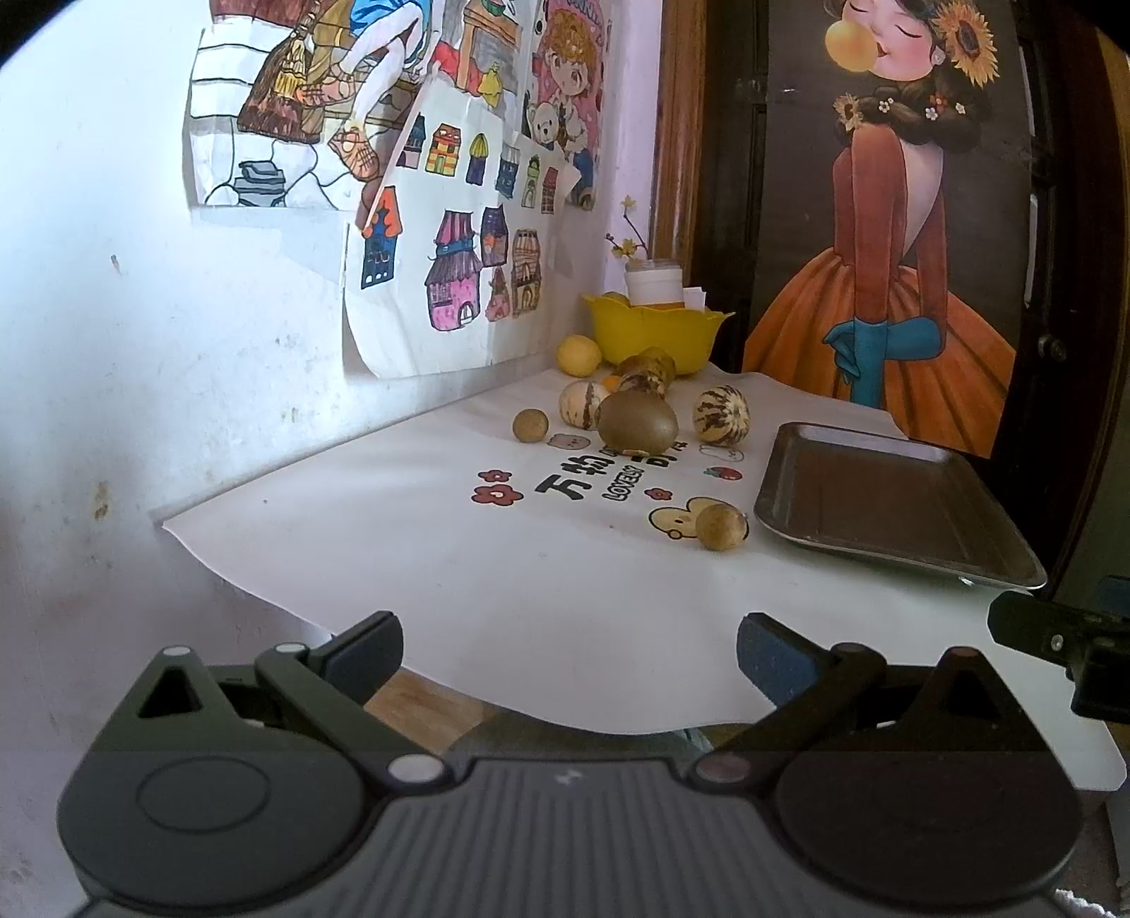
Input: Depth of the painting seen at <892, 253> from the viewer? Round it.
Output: 81 centimetres
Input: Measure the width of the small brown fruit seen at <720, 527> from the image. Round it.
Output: 3 centimetres
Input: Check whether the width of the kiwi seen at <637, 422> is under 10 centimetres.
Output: Yes
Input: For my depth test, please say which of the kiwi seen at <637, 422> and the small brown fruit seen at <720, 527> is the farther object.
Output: The kiwi
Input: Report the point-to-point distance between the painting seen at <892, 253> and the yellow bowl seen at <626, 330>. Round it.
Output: 63 centimetres
